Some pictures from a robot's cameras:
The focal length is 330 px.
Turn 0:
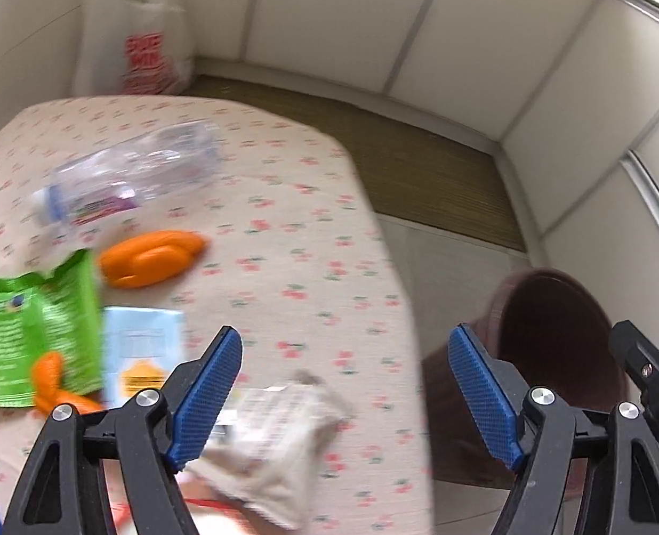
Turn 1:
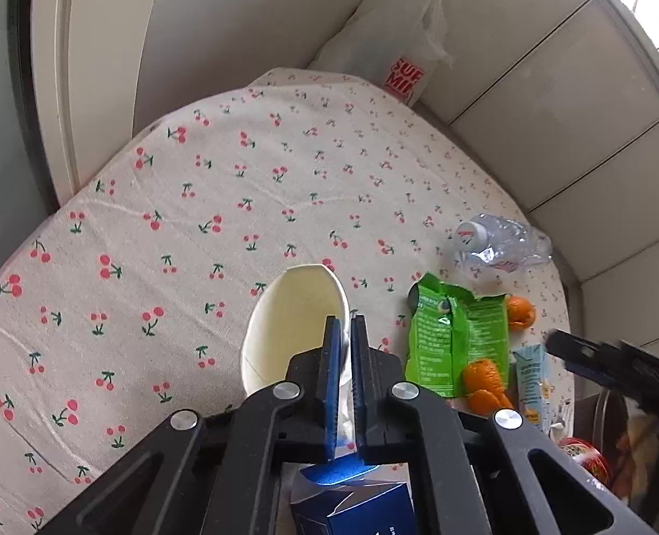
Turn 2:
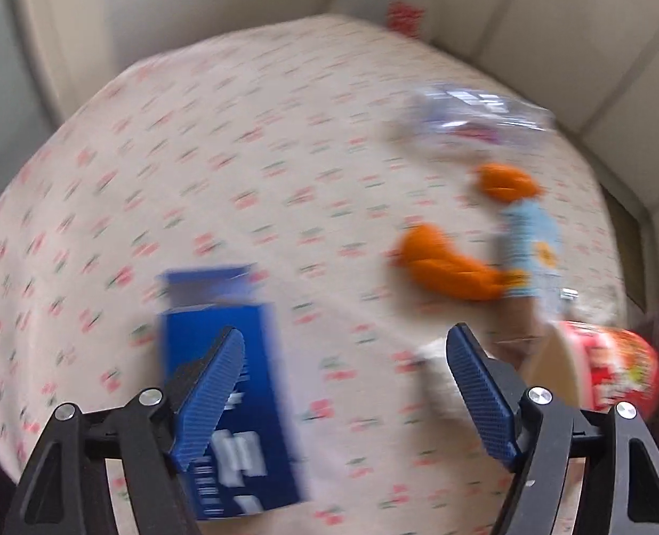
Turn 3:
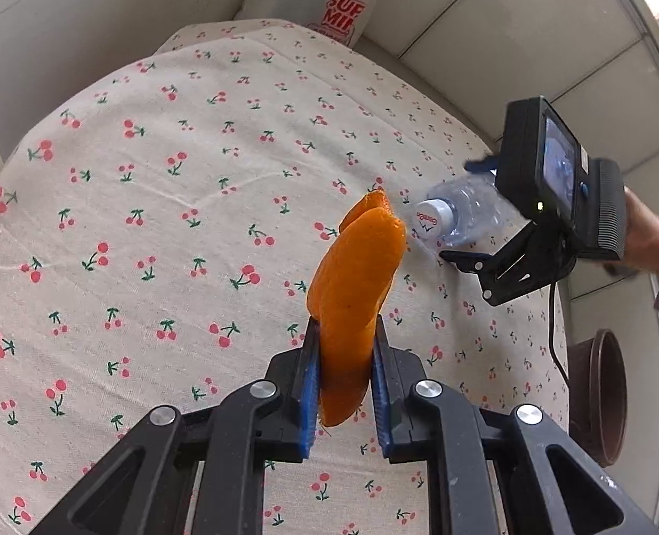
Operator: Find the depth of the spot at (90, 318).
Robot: Maybe 132 mm.
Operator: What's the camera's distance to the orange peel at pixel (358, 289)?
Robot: I'd say 84 mm.
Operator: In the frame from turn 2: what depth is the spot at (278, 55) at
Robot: That's 306 mm.
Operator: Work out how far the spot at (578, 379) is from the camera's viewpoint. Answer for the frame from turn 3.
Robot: It's 378 mm away.
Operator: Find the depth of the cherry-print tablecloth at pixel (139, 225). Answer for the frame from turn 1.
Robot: Estimated at 182 mm.
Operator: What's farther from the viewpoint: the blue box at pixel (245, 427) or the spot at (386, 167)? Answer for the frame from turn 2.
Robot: The spot at (386, 167) is further away.
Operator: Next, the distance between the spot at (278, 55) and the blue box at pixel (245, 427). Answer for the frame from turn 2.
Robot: Around 351 mm, point to point.
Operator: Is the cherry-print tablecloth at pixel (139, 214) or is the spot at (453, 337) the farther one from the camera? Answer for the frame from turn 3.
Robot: The spot at (453, 337).
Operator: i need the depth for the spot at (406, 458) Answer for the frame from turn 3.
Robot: It's 65 mm away.
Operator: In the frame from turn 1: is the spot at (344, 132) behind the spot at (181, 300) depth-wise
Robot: Yes
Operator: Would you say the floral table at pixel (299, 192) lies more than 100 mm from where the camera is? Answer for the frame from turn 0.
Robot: Yes
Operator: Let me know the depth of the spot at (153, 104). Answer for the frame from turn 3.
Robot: I'd say 184 mm.
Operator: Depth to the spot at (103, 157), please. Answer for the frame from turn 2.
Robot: Close to 216 mm.
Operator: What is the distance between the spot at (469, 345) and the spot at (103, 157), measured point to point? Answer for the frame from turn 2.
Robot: Estimated: 285 mm.
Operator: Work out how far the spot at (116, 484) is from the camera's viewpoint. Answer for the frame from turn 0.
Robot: Around 145 mm.
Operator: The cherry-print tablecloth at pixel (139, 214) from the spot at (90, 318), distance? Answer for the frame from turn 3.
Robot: Looks like 64 mm.
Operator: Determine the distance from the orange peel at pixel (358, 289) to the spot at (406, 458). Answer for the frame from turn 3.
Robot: Close to 44 mm.
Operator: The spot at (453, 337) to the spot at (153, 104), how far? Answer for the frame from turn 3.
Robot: Just about 289 mm.
